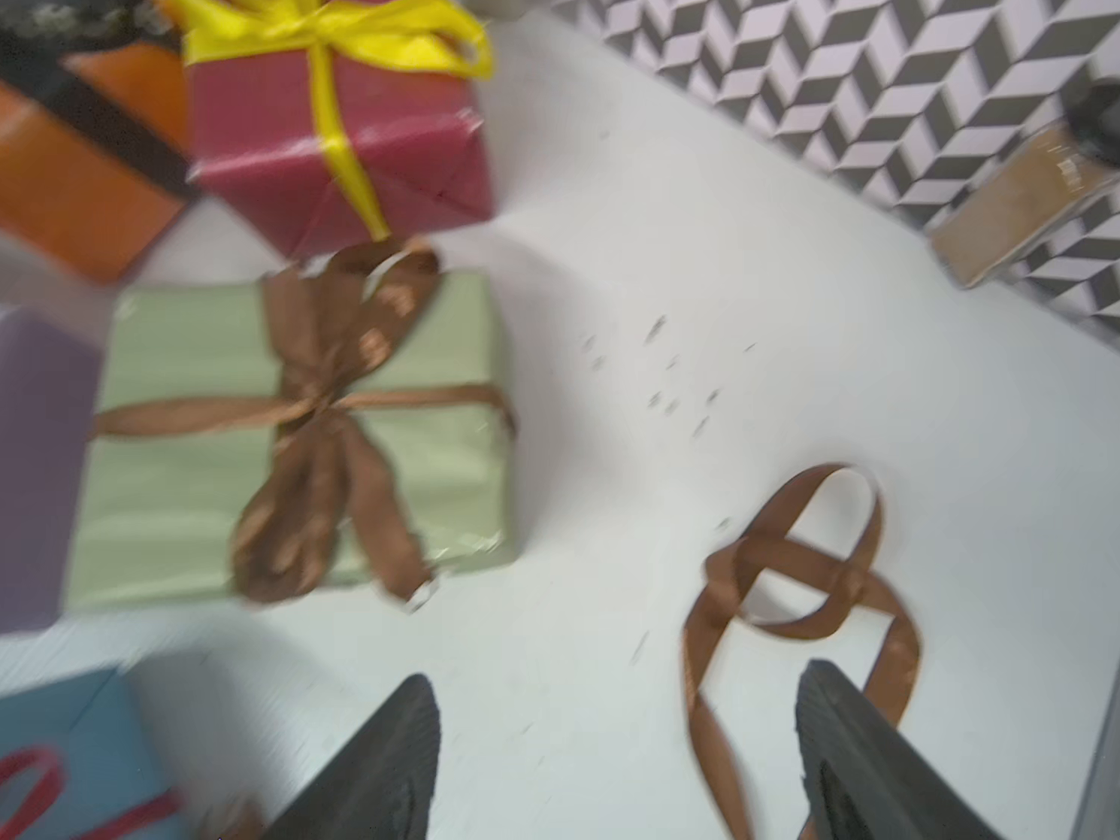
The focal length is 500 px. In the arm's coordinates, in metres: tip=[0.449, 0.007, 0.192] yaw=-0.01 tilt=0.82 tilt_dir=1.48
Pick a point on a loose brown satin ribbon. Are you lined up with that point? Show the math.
Loose brown satin ribbon: at (848, 573)
Spot straight below the gripper: (543, 632)
Offset right in the picture ≈ 0.178 m
Offset up in the picture ≈ 0.032 m
Picture right, in the arm's axes = (cos(yaw), sin(yaw)) = (cos(-0.01), sin(-0.01)) = (1.000, -0.010)
Picture up, in the arm's axes = (-sin(yaw), cos(yaw)) = (0.010, 1.000)
Move = offset right · picture right + offset up · picture up = 0.178 · (1.000, -0.010) + 0.032 · (0.010, 1.000) = (0.178, 0.030) m
Goal = tip + move = (0.449, 0.007) + (0.178, 0.030) = (0.627, 0.037) m
Length of the move = √(0.178² + 0.030²) = 0.181 m
Lined up (within 0.02 m)? 0.181 ≥ 0.02, so no
